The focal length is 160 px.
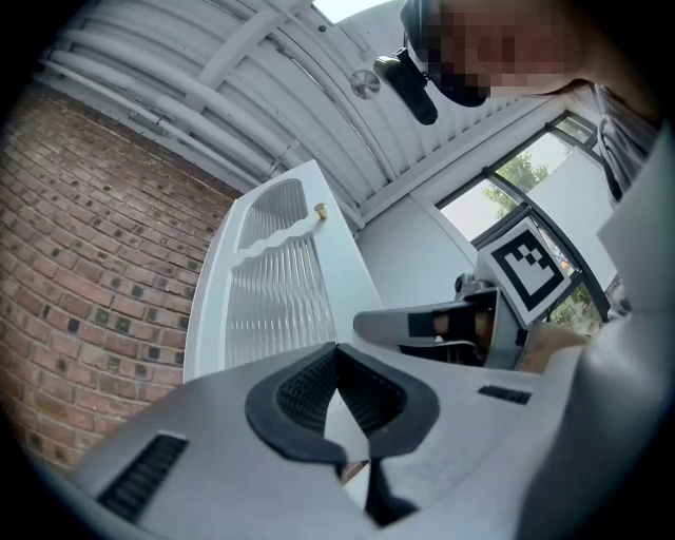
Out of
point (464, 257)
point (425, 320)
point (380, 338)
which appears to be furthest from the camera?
point (464, 257)

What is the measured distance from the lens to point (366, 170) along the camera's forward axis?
153.7 centimetres

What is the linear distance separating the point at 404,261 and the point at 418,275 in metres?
0.201

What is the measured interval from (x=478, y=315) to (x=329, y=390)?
11.8 cm

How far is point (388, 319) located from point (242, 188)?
1347 mm

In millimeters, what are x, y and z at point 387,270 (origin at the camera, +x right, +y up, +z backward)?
(498, -18, -1525)

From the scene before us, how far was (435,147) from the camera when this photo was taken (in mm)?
1393

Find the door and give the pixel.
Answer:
(269, 307)

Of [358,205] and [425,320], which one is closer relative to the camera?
[425,320]

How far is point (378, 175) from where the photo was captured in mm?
1619

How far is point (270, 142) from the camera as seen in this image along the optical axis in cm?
80.4

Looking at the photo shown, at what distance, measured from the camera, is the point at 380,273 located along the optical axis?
1.562 m

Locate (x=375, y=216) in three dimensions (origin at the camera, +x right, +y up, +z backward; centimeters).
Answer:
(46.9, 62.7, -183.4)

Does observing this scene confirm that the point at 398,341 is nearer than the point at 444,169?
Yes

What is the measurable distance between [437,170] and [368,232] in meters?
1.066

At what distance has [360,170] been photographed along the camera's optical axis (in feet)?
4.979

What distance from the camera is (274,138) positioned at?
80.5cm

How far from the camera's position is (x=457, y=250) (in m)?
1.159
